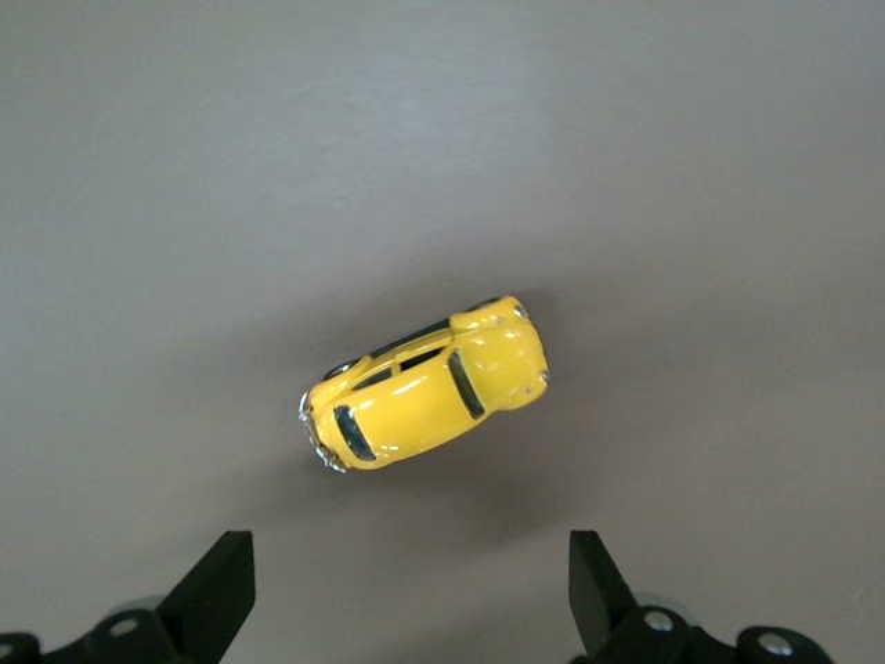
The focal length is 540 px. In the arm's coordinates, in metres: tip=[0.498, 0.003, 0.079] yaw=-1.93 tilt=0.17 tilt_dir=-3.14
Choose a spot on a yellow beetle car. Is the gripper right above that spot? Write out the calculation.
Yellow beetle car: at (397, 401)
Where the gripper would land: (413, 457)
Gap right in the image ≈ -0.005 m
Gap up in the image ≈ 0.025 m
Image right, in the arm's axes = (cos(yaw), sin(yaw)) = (cos(-1.93), sin(-1.93)) = (-0.352, -0.936)
Image up, in the arm's axes = (-sin(yaw), cos(yaw)) = (0.936, -0.352)
Move = gap right × image right + gap up × image up = -0.005 × (-0.352, -0.936) + 0.025 × (0.936, -0.352) = (0.025, -0.004) m
New position = tip + move = (0.498, 0.003) + (0.025, -0.004) = (0.523, -0.001) m
Distance to move = √(0.025² + (-0.004)²) = 0.025 m
Lined up (within 0.02 m)? 0.025 ≥ 0.02, so no
